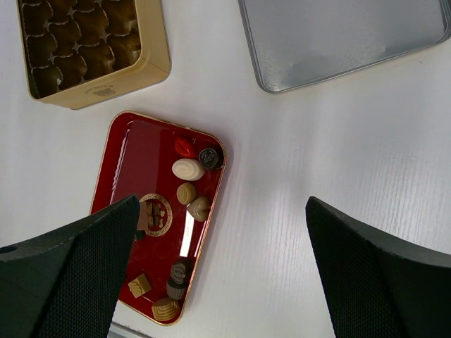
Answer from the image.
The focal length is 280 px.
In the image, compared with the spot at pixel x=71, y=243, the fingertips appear higher.
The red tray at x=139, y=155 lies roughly 9.5 in from the fingertips.
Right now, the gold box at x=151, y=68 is 9.0 in from the gripper tips.
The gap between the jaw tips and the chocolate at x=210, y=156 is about 6.5 in.
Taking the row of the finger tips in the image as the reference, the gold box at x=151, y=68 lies above it.
